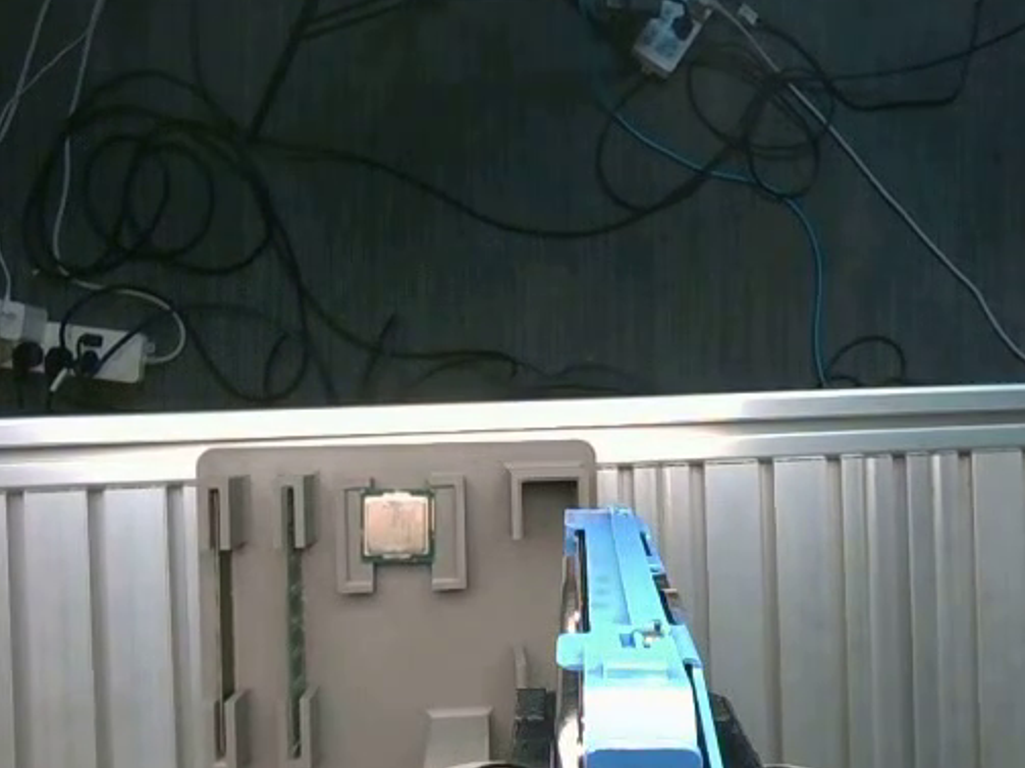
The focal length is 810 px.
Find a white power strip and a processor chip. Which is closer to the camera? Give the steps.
White power strip: at (667, 37), depth: about 128.1 cm
Processor chip: at (396, 516), depth: about 41.4 cm
Compare the depths: 41.4 < 128.1
Closer to the camera: processor chip
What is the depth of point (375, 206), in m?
1.243
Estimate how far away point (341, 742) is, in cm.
41.8
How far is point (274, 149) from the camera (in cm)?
122.8
